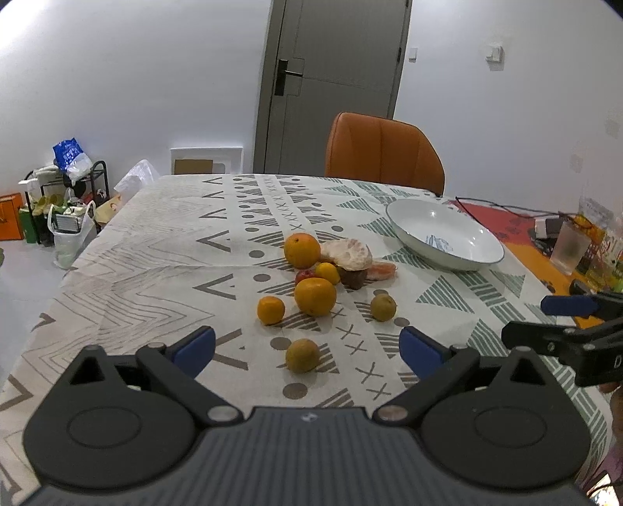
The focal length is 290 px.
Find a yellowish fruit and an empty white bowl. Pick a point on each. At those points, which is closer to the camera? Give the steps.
Yellowish fruit: pixel (303, 355), depth ≈ 21.2 cm
Empty white bowl: pixel (444, 239), depth ≈ 45.6 cm
Depths: 21.2 < 45.6
Closer: yellowish fruit
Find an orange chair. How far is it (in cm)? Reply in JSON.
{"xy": [384, 156], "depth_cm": 94.2}
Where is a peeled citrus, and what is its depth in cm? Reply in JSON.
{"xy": [351, 255], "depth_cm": 31.0}
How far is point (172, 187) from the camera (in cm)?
50.6
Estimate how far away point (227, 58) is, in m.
1.341
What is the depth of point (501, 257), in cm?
36.2
